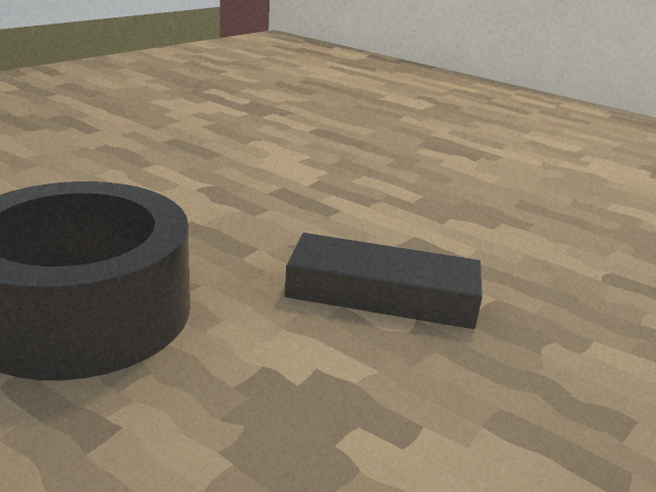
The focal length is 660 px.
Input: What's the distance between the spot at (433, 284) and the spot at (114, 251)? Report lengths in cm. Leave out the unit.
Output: 17.2
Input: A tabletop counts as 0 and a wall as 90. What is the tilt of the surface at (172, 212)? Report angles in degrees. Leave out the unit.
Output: 0
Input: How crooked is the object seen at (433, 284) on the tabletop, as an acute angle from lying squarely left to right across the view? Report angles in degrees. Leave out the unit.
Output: 11
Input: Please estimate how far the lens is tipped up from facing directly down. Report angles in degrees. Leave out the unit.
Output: 62
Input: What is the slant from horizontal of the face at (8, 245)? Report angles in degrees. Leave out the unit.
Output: 90
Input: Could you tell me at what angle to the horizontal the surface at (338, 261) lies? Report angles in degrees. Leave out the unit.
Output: 0
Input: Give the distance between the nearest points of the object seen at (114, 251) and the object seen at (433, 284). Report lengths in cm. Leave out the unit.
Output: 5.0
